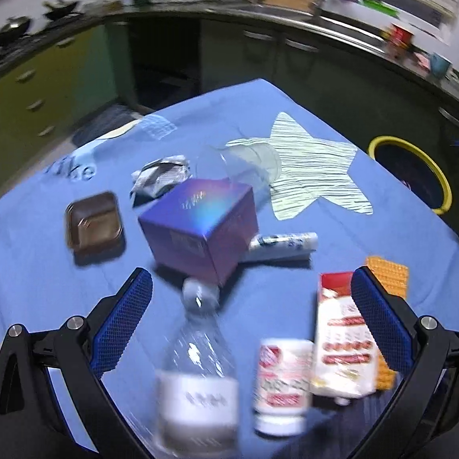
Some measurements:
Counting the white tube at pixel [283, 244] and the crumpled wrapper at pixel [159, 176], how many lie further right in the image than the crumpled wrapper at pixel [159, 176]: none or one? Answer: one
If a divider were set up midway between the orange sponge at pixel [390, 284] and the white supplement bottle at pixel [283, 383], which compartment would the orange sponge at pixel [390, 284] end up in, from the camera's view: left or right? Answer: right
To bring the crumpled wrapper at pixel [159, 176] horizontally closer to the orange sponge at pixel [390, 284], is moving it rightward in the image the wrong way? Answer: no
